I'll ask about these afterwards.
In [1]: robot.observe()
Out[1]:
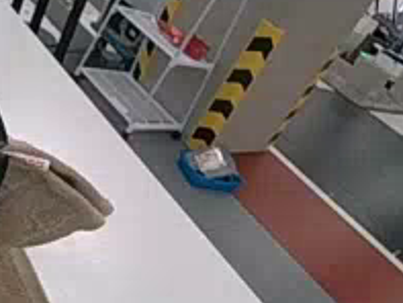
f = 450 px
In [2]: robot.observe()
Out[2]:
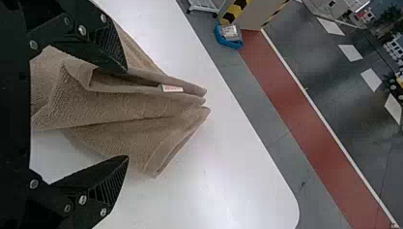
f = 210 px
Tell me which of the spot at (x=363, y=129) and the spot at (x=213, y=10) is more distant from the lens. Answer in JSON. {"value": "spot at (x=363, y=129)"}
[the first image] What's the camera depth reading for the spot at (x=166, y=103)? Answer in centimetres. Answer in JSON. {"value_cm": 261}
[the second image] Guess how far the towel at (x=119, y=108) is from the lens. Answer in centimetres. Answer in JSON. {"value_cm": 25}
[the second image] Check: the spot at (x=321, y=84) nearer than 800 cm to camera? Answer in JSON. {"value": true}
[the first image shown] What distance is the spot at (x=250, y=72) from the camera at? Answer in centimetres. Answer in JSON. {"value_cm": 232}
